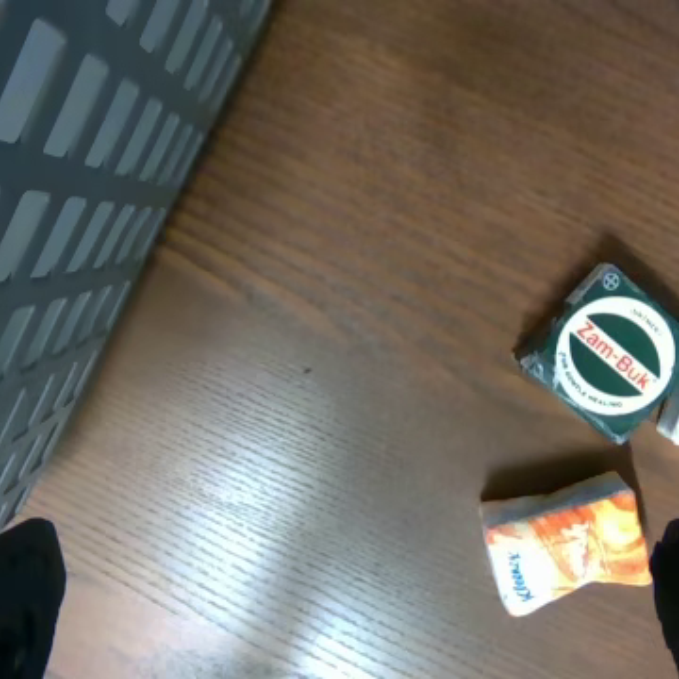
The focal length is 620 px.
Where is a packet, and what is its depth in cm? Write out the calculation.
Position in the image: (563, 536)
Endpoints: (490, 562), (640, 525)
Apparent span = √((640 − 490)² + (562 − 525)²) = 154 px
Actual span ≈ 7.3 cm
Depth = focal length × actual span ÷ apparent span = 620 × 7.3 ÷ 154 = 29.4 cm
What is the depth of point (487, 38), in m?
0.30
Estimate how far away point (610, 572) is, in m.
0.29
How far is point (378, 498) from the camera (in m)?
0.33
